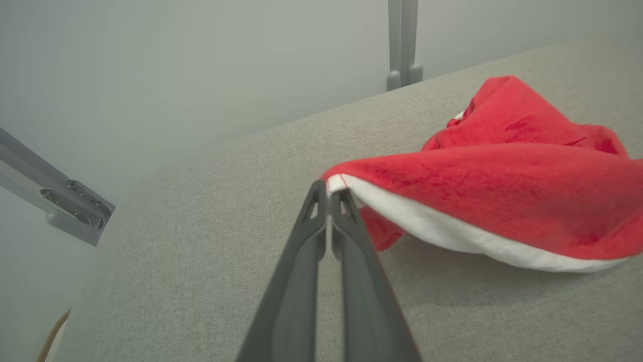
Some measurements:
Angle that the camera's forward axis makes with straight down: 40°
